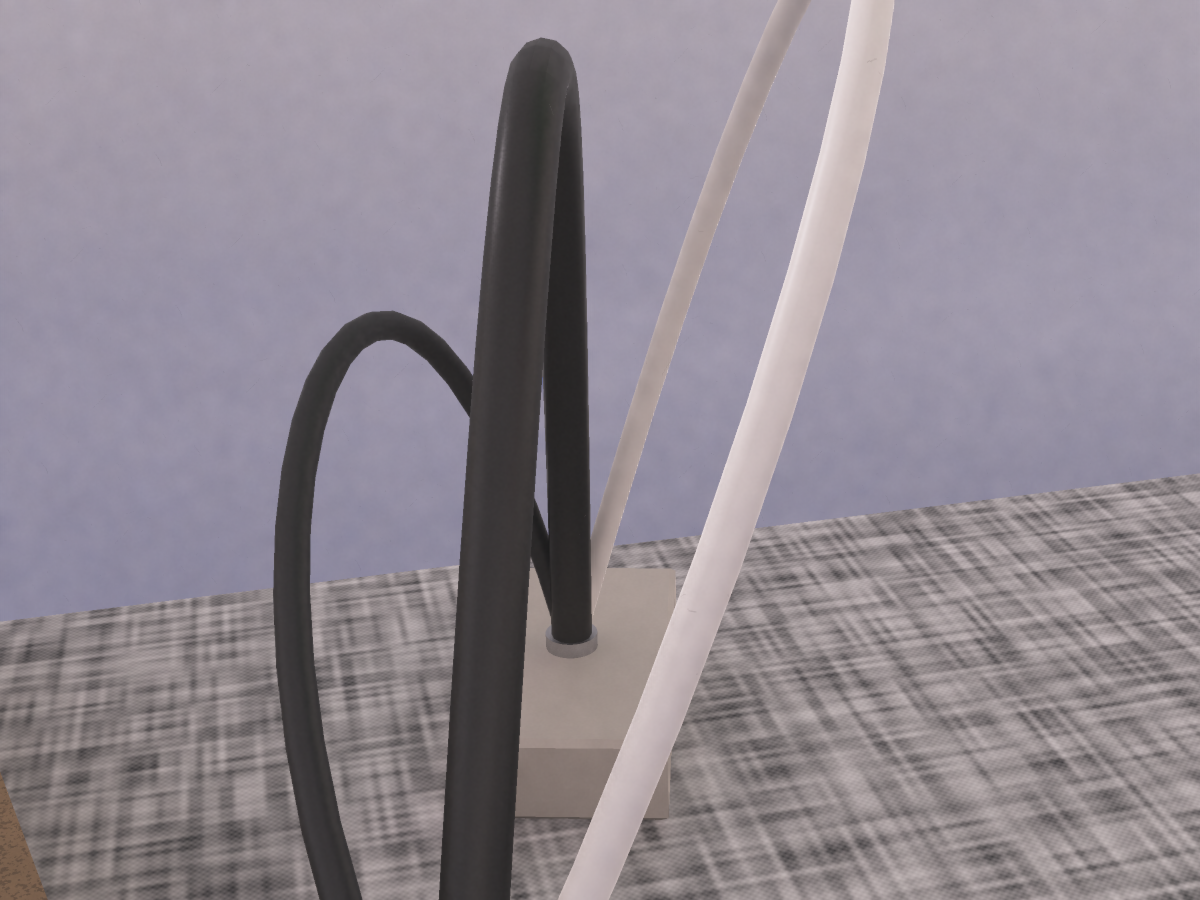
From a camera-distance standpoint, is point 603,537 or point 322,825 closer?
point 322,825

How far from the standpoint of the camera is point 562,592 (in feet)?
1.732

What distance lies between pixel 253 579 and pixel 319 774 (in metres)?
0.642

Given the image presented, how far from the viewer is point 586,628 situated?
53.8 cm

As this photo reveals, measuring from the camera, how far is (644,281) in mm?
931

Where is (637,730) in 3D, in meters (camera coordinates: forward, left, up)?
(0.272, -0.006, -0.046)

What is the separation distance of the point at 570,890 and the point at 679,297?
24.7 centimetres

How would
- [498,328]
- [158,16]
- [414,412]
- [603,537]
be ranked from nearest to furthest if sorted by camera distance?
[498,328], [603,537], [158,16], [414,412]

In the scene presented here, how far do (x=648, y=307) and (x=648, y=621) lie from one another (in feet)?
1.315

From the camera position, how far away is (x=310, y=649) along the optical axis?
336 mm

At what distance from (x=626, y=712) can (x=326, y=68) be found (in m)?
0.463

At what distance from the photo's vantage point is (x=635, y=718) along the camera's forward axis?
0.897ft

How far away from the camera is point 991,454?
1.022 metres

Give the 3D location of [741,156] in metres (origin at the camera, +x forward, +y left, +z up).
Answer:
(0.464, -0.039, 0.082)

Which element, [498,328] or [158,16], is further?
[158,16]

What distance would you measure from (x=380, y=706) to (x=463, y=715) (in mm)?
281

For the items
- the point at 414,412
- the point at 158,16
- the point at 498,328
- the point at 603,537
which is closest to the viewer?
the point at 498,328

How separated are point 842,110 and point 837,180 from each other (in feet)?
0.047

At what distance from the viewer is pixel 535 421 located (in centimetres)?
30.6

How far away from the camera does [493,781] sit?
29.5 cm

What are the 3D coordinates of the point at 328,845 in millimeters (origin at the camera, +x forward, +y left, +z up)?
(315, 51, -75)

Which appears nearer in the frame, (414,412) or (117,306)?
(117,306)

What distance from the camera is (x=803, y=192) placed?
93.1 centimetres
